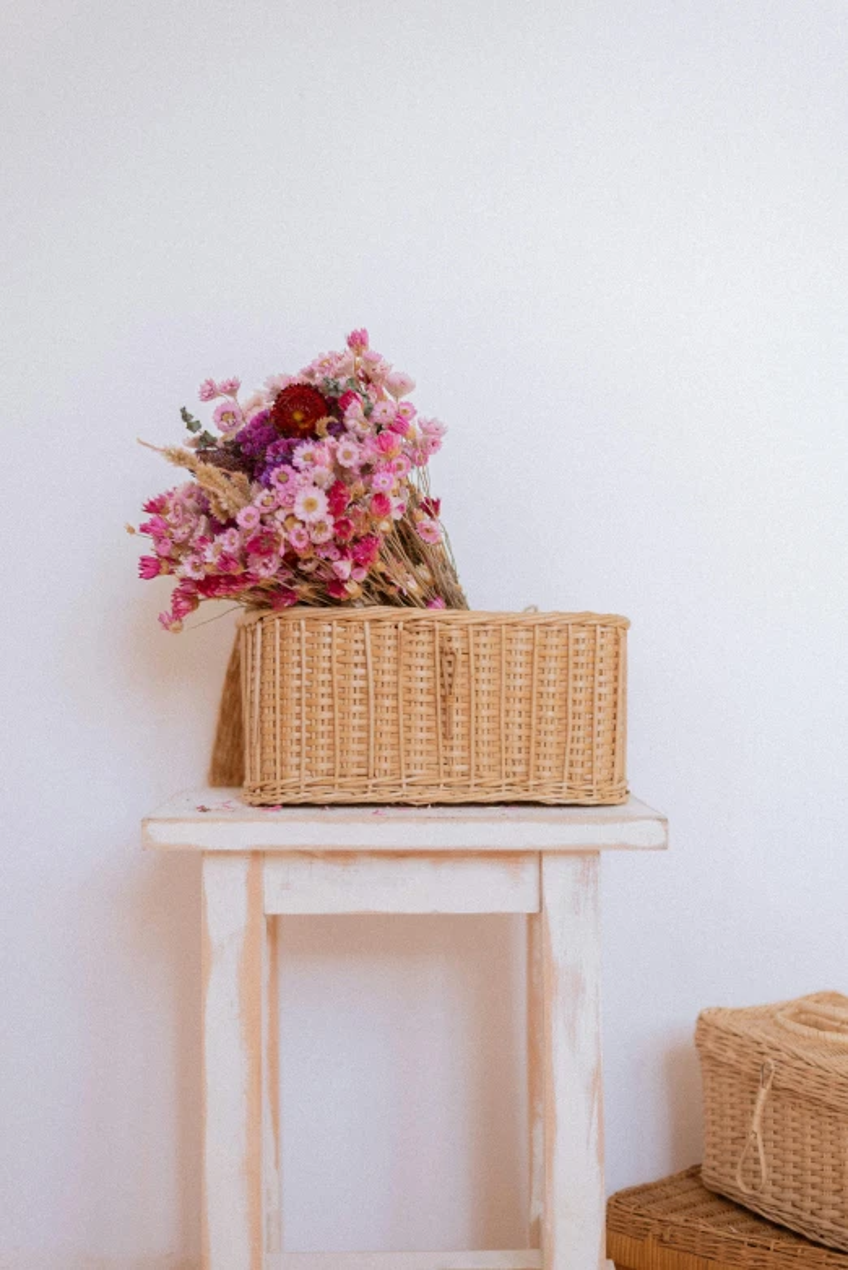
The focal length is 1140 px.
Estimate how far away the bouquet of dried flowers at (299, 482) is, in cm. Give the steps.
Edge pixels: (130, 528), (444, 526)
True size ≈ 30.5 cm
Apparent size = √((444 − 130)² + (528 − 526)²) = 314 px
Distance = focal length × true size ÷ apparent size = 1140 × 30.5 ÷ 314 = 110.7 cm
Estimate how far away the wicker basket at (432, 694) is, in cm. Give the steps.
Edge pixels: (242, 706), (625, 706)
True size ≈ 38.1 cm
Apparent size = 625 − 242 = 383 px
Distance = focal length × true size ÷ apparent size = 1140 × 38.1 ÷ 383 = 113.4 cm
